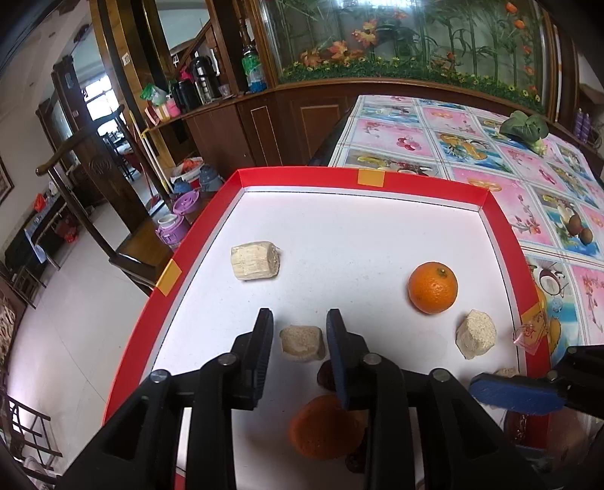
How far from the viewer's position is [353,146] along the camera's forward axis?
11.57 inches

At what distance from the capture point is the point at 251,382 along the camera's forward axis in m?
0.071

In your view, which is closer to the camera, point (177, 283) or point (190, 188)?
point (177, 283)

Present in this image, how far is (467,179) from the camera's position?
0.750 feet

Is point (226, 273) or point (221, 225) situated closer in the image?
point (226, 273)

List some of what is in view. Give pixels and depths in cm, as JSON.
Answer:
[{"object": "pale cut chunk", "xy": [303, 343], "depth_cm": 11.7}, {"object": "red-rimmed tray", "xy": [427, 185], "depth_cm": 18.7}, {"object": "orange", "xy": [433, 287], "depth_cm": 11.5}]

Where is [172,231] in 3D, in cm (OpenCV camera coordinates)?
(-23.9, -4.5, 39.1)

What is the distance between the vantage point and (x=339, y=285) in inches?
6.02

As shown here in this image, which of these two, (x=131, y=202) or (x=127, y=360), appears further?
(x=131, y=202)

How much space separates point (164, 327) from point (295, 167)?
0.179 m

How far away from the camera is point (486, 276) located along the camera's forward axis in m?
0.139

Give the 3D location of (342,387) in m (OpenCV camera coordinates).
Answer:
(0.015, 0.046, 0.071)

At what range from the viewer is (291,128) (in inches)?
51.32

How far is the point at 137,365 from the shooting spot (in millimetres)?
114

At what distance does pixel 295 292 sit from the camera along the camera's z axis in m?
0.154

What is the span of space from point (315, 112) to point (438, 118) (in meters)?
0.978

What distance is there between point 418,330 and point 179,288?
168 mm

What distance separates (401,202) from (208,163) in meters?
1.611
